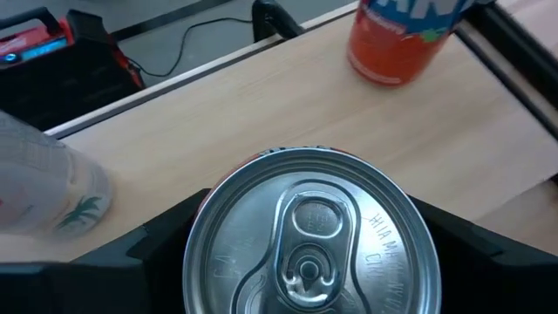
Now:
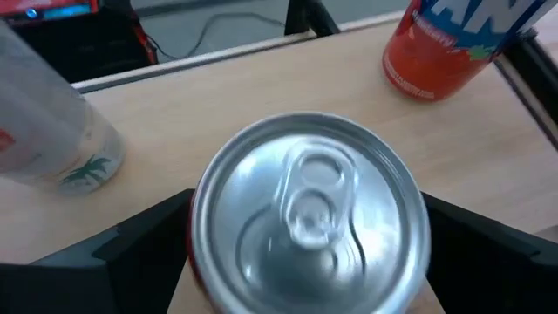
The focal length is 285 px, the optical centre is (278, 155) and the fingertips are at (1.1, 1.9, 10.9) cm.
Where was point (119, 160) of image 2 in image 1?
[110, 196]
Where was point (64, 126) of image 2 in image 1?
[48, 176]
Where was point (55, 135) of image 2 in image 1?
[40, 187]
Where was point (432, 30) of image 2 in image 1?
[382, 21]
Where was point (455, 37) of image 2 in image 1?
[405, 25]
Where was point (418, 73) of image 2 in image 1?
[380, 62]
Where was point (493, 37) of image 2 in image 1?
[440, 19]
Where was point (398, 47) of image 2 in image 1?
[357, 40]
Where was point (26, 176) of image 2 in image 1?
[23, 228]
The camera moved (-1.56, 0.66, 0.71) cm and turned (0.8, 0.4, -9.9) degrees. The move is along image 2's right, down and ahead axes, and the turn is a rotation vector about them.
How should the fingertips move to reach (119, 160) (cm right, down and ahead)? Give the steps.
Same point in image 1: (110, 196)
Lens distortion: small
Corrected for the turn = (110, 196) rotated by (-0.8, -0.4, 9.9) degrees = (102, 170)
Shift in x = 102 - 119 = -17 px
Pixels from centre = 102 - 278 = -176 px
Depth = (focal length × move right - pixels from centre × move ahead) / shift = (285 × (-1.56) - (-176) × 0.71) / (-17) = (-444.6 - (-124.96)) / (-17) = -319.64 / (-17) = 18.8 cm
Right of the camera = (x - centre x) × depth / focal length = (119 - 278) × 18.8 / 285 = -10.5 cm
Down from the camera = (y - centre y) × depth / focal length = (160 - 155) × 18.8 / 285 = 0.3 cm
From the fingertips = (right, down, depth) - fingertips = (-10.5, 0.3, 18.8) - (1.1, 1.9, 10.9) = (-11.6, -1.6, 7.9) cm
Between the fingers? no
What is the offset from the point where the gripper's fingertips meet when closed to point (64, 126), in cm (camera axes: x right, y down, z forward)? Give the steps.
Same point in image 1: (48, 176)
Lens distortion: small
Corrected for the turn = (48, 176) rotated by (-0.8, -0.4, 9.9) degrees = (44, 140)
Shift in x = 44 - 64 = -20 px
Pixels from centre = 44 - 278 = -234 px
Depth = (focal length × move right - pixels from centre × move ahead) / shift = (285 × (-1.56) - (-234) × 0.71) / (-20) = (-444.6 - (-166.14)) / (-20) = -278.46 / (-20) = 13.9 cm
Right of the camera ≈ -10.6 cm
Down from the camera ≈ -1.5 cm
From the fingertips = (right, down, depth) - fingertips = (-10.6, -1.5, 13.9) - (1.1, 1.9, 10.9) = (-11.7, -3.4, 3.0) cm
Between the fingers? no
